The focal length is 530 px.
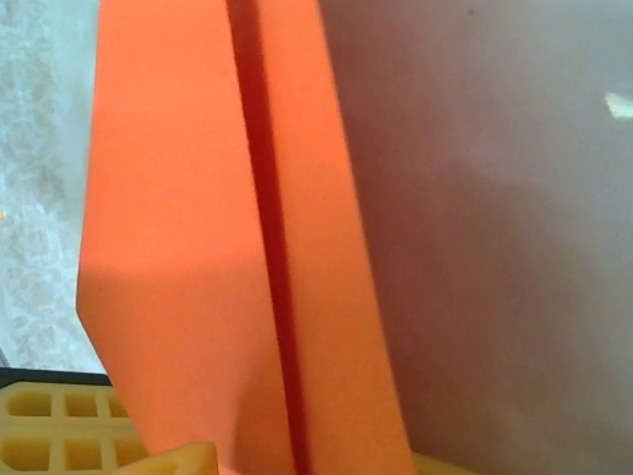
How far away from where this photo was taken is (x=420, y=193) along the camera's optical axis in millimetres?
81

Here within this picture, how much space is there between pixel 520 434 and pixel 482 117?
0.145 feet

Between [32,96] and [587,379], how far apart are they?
0.824ft

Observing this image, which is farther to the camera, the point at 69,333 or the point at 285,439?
the point at 69,333

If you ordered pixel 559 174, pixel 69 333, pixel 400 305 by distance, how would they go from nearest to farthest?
1. pixel 559 174
2. pixel 400 305
3. pixel 69 333

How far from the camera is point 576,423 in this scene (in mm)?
67

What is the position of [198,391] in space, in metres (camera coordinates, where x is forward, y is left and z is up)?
(0.100, 0.023, -0.030)

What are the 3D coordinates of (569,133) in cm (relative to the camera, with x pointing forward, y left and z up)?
(6.4, -3.0, 1.2)

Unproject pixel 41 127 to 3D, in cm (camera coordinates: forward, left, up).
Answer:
(23.3, 12.5, 5.0)

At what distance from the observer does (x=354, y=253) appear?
6.7 centimetres

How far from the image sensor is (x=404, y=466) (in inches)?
2.42

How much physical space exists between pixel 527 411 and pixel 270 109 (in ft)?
0.185

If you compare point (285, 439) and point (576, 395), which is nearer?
point (576, 395)

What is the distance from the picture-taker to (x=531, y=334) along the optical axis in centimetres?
7.1

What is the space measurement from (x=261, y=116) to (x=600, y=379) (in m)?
0.058

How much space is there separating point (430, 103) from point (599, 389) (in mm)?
44

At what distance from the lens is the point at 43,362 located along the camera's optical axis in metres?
0.317

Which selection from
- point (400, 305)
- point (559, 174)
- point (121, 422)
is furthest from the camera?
point (121, 422)

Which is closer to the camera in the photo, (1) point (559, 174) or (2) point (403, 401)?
(1) point (559, 174)

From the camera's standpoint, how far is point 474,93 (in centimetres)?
7.2

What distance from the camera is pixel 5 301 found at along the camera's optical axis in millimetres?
389

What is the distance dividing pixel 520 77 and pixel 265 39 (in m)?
0.035

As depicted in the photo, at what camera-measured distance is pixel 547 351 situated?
69 millimetres
